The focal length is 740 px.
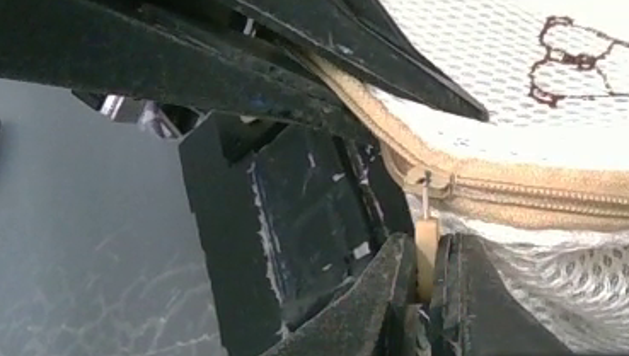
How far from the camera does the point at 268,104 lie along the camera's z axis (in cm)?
15.9

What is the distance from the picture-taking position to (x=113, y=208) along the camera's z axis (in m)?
0.60

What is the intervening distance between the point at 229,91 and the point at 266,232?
0.32 metres

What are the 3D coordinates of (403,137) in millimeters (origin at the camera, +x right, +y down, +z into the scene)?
(19, -8, 152)

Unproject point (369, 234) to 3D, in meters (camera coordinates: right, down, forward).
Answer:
(0.032, 0.031, 0.416)

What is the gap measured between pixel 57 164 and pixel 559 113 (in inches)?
23.26

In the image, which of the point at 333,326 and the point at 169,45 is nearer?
the point at 333,326

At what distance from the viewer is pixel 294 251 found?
1.479 ft

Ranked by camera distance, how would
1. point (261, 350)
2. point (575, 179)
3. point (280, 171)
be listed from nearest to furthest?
point (575, 179)
point (261, 350)
point (280, 171)

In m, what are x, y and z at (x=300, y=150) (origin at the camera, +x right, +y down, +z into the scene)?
(-0.007, -0.017, 0.478)

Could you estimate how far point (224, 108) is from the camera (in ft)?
0.52

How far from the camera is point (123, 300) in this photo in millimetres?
549

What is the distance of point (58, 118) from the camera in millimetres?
715

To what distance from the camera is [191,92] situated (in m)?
0.15

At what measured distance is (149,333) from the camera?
1.701ft

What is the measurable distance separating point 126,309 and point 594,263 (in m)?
0.44

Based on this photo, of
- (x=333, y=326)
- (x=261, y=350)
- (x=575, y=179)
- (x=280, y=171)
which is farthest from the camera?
(x=280, y=171)

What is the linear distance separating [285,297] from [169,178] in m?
0.17

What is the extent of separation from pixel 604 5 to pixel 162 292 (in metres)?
0.40

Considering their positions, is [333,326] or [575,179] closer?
[333,326]

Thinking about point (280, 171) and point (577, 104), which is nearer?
point (577, 104)

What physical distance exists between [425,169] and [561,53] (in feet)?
0.19

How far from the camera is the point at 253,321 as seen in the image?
1.478ft
